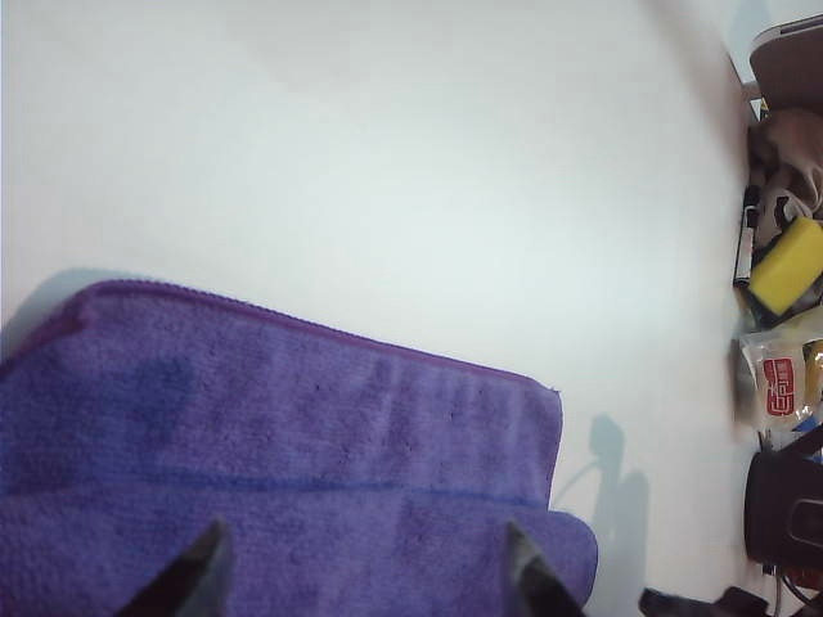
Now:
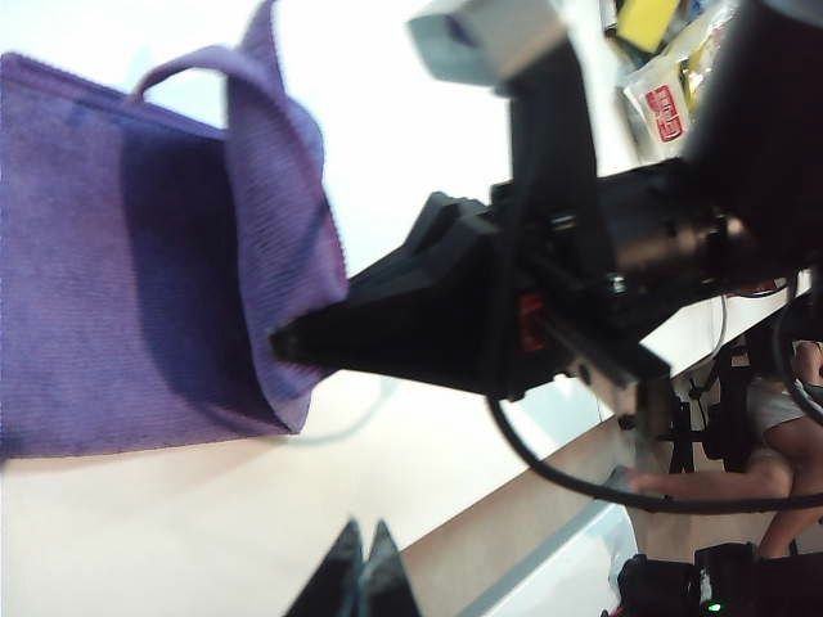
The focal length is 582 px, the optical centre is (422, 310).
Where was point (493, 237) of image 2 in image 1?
moved
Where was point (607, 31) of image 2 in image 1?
[737, 282]
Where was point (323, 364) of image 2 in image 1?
moved
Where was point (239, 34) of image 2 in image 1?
[402, 254]
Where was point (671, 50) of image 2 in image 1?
[801, 324]
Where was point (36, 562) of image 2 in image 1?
out of view
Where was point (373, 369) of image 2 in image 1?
moved
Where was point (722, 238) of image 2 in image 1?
moved
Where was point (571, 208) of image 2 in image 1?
out of view
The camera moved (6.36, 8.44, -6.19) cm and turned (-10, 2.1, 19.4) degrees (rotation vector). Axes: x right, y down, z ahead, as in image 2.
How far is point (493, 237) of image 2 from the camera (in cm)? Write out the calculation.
In image 1: it moved, so can't triangulate
Depth by eye ≈ 18.1 cm
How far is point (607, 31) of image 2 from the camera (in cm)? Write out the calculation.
In image 1: (737, 282)
Lens distortion: small
With the camera's turn undone = (737, 282) rotated by (10, -2.1, -19.4) degrees = (677, 79)
Disparity in x = 677 − 607 = 70 px
Pixels from centre = 677 − 422 = 255 px
Depth = (focal length × move right − pixels from centre × move ahead) / disparity = (582 × 6.36 − 255 × (-6.19)) / 70 = (3701.52 − (-1578.45)) / 70 = 5279.97 / 70 = 75.4 cm
